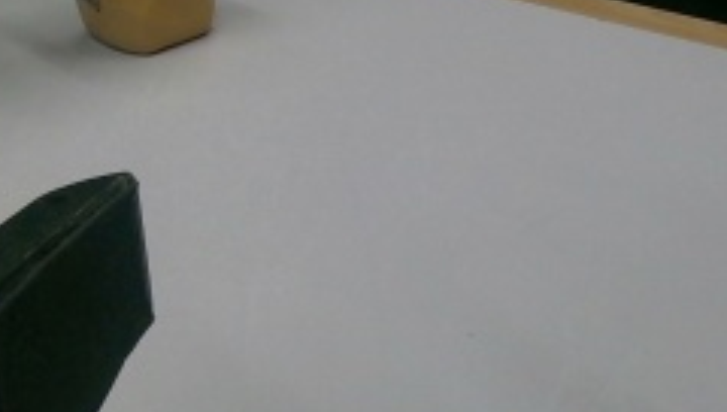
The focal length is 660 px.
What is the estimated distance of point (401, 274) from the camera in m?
0.227

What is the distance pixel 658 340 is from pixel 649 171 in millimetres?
96

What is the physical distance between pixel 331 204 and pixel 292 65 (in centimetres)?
13.5

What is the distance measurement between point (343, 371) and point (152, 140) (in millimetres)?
163

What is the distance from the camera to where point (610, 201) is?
0.834ft

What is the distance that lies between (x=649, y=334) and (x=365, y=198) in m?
0.117

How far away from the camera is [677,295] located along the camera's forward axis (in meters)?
0.212

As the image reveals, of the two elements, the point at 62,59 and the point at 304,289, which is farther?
the point at 62,59

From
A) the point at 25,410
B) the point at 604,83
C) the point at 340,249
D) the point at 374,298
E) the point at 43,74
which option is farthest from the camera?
the point at 43,74

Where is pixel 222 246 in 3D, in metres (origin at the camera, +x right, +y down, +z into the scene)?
(-0.051, 0.015, 0.243)

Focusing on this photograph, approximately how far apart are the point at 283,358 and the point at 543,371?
77mm

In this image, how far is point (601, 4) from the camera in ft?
1.561

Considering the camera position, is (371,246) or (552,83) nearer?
(371,246)

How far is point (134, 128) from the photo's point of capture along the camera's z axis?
1.034ft

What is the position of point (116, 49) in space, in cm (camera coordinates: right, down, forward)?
(-14.4, -9.2, 39.2)

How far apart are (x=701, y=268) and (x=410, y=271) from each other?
100 mm

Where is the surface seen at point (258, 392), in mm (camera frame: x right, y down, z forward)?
(-29, 53, 191)

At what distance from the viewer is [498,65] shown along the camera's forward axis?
1.174ft

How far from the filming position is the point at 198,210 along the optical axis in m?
0.262

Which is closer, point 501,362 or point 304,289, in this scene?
point 501,362

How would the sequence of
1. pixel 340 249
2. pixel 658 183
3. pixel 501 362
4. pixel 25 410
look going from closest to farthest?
pixel 25 410, pixel 501 362, pixel 340 249, pixel 658 183

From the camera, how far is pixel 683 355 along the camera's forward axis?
0.191m

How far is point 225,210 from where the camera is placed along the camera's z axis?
0.858 feet
